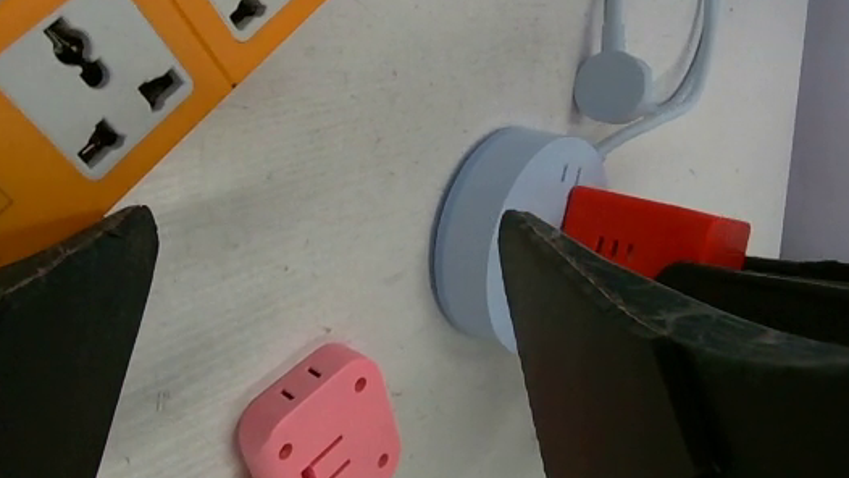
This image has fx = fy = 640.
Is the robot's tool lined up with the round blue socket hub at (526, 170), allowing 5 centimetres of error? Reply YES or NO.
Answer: NO.
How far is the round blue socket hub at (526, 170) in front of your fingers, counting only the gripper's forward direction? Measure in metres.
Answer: About 0.080 metres along the axis.
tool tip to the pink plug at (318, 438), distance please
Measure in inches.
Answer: I estimate 4.4 inches.
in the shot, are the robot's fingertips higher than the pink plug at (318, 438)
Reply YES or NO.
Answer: YES.
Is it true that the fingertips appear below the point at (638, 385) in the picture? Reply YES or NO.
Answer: NO.
